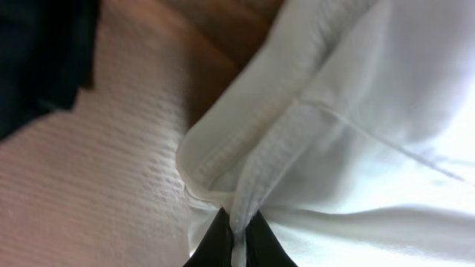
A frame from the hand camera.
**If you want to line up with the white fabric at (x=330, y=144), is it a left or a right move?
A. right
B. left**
A

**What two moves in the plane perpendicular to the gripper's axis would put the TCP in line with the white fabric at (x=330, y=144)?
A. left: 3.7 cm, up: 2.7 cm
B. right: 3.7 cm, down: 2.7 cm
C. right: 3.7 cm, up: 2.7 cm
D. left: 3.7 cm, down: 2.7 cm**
C

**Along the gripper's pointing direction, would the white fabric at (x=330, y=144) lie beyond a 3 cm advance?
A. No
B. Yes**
A

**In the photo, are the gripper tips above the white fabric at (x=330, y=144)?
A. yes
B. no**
B

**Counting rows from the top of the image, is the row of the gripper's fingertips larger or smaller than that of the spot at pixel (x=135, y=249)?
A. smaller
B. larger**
A

